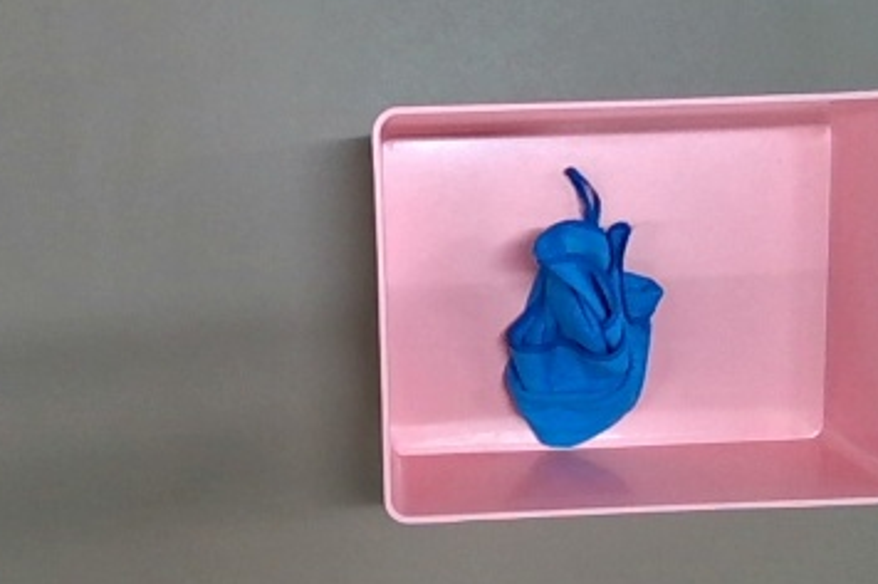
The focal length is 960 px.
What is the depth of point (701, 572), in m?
0.655
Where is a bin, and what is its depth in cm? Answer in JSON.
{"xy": [651, 503], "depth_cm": 55.3}
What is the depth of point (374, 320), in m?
0.632
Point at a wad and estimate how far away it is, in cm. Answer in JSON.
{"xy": [579, 335], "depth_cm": 58.3}
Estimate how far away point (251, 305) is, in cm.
63.2
